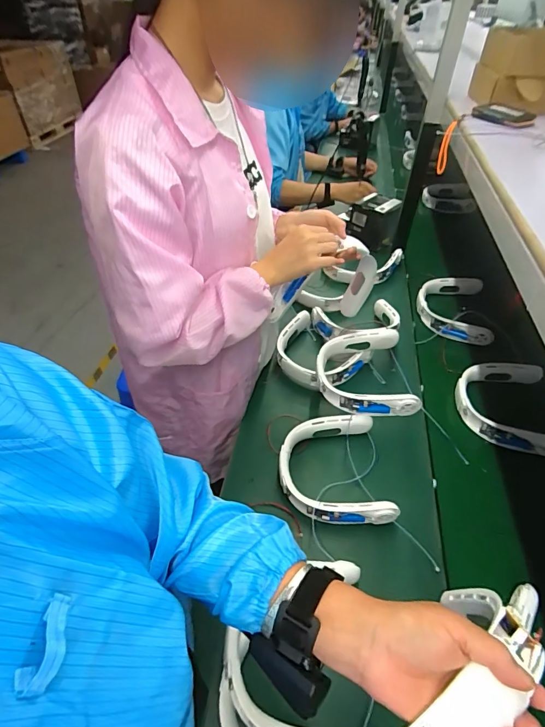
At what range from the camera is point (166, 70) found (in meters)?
0.459

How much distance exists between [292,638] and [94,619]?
0.167 metres

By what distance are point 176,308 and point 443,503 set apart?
24.75 inches

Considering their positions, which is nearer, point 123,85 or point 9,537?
point 9,537

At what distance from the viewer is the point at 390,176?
6.064 feet

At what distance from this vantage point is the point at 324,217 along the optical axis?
2.363 ft

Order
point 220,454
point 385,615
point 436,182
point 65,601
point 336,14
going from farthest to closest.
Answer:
point 436,182
point 220,454
point 336,14
point 385,615
point 65,601

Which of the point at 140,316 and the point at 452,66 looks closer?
the point at 140,316

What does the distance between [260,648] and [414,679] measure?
13.5 cm

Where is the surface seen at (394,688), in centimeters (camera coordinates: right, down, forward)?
(8.7, 23.3, 28.5)

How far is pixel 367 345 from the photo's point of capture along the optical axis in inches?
37.36

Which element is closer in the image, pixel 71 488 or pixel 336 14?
pixel 71 488

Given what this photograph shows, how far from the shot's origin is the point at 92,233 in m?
0.551

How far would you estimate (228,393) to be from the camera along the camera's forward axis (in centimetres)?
77.6

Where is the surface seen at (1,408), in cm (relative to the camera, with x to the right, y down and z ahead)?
(-13.6, 2.2, 19.9)

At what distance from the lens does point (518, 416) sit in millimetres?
881

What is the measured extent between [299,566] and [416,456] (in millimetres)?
570

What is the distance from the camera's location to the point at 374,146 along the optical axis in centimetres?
211.2

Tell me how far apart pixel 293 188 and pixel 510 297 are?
0.853 meters

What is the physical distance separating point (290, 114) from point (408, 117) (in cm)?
137.6

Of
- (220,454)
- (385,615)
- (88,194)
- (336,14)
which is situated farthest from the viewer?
(220,454)

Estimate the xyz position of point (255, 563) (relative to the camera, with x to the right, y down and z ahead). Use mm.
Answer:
(-15, 176, 350)

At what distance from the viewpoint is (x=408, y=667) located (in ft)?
0.945
